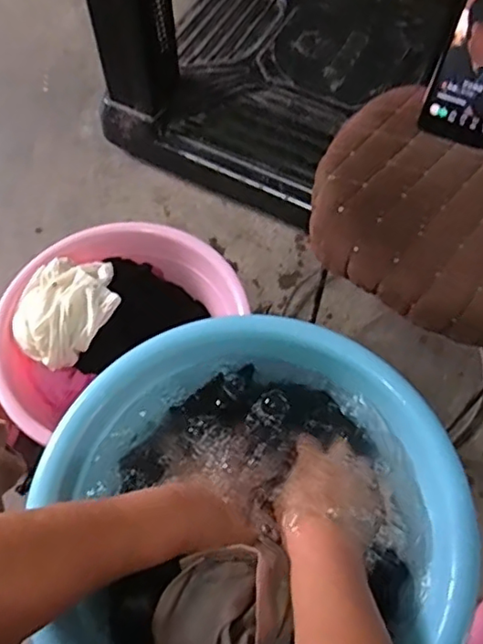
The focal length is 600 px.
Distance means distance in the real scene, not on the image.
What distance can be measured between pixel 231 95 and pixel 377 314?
48.3cm

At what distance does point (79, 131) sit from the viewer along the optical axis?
116.2 centimetres

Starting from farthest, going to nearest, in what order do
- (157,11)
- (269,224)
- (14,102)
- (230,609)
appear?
(14,102) → (269,224) → (157,11) → (230,609)

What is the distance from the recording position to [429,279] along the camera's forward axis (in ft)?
1.77

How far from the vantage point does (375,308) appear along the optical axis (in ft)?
3.29

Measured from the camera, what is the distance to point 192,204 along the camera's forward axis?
1114 mm

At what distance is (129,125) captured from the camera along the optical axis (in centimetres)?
107.6

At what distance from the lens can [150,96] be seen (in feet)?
3.37

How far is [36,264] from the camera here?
0.89 metres

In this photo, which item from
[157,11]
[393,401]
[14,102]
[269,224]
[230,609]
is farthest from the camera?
[14,102]

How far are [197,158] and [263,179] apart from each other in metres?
0.13

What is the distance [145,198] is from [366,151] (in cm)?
59.6

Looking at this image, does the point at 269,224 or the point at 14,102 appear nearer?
the point at 269,224

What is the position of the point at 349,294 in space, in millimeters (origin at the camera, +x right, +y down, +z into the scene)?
(185, -47, 1019)

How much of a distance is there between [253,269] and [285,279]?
0.07 metres

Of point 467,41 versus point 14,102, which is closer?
point 467,41

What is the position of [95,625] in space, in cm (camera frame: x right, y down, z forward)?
(-11.3, 23.4, 47.6)

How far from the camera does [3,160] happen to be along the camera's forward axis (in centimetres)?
113.1

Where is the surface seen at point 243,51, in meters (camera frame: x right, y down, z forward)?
(0.004, -0.530, 1.151)

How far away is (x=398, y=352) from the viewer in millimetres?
993

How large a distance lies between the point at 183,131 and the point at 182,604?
0.82 meters

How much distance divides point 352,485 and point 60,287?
1.652 feet

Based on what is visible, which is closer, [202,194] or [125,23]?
[125,23]
